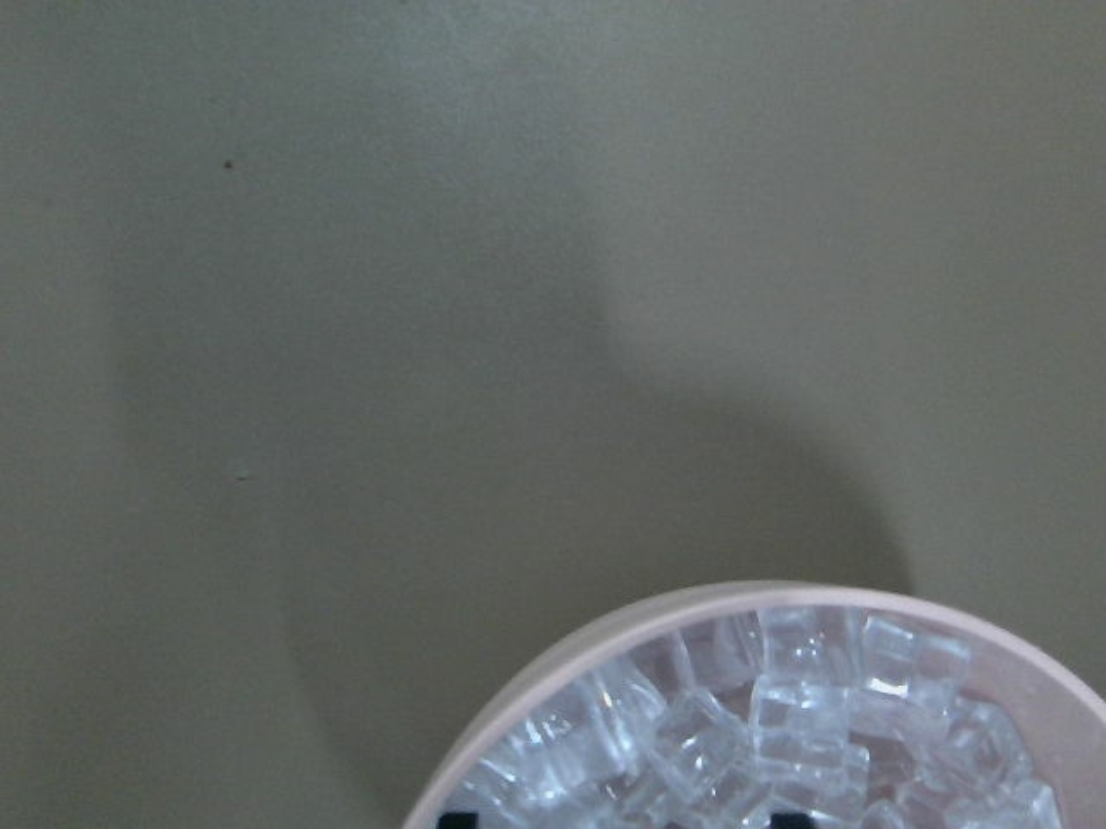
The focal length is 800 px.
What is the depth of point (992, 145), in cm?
27.1
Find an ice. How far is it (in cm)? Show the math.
Pixel: (700, 738)
Opposite edges: (660, 773), (728, 711)
Size in the image = sqrt((728 - 660)^2 + (773 - 711)^2) = 92 px
Real size: about 2.3 cm
Depth = focal length * real size / size in the image = 800 * 2.3 / 92 = 20.0 cm
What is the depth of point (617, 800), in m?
0.202
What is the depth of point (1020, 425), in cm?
27.7
